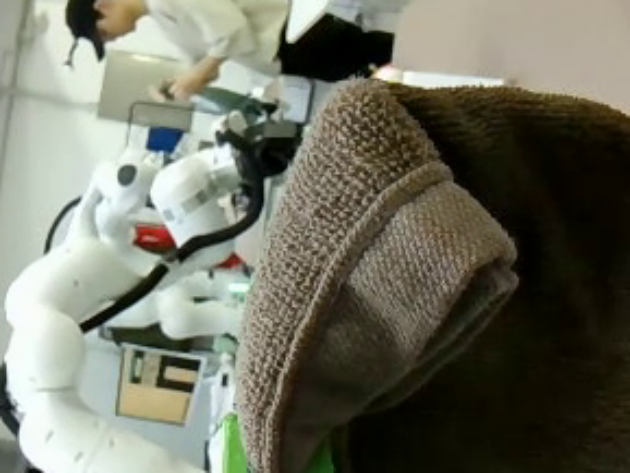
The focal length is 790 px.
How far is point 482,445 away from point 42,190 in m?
5.982

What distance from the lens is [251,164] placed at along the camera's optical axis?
51.32 inches

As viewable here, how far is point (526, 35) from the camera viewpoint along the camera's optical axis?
77.8 centimetres

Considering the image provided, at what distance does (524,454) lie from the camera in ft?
0.526

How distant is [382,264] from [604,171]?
0.209ft

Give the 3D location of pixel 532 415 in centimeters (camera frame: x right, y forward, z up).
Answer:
(4.6, 16.1, -3.7)

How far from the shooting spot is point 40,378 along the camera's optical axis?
3.586 ft

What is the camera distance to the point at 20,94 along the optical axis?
18.754ft

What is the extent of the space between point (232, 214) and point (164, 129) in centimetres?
468.4

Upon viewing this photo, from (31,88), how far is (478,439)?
6.110 m

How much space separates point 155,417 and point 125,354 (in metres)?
0.360

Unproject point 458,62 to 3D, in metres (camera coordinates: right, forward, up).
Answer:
(0.181, 0.966, 0.215)

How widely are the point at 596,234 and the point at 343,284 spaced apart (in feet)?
0.208

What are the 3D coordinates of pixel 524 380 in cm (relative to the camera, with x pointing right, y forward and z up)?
(4.4, 16.1, -3.0)

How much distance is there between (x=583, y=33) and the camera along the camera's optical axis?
664 mm

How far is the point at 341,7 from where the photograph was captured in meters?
1.908

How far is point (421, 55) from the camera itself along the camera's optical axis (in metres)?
1.116

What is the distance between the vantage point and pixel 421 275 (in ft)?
0.408
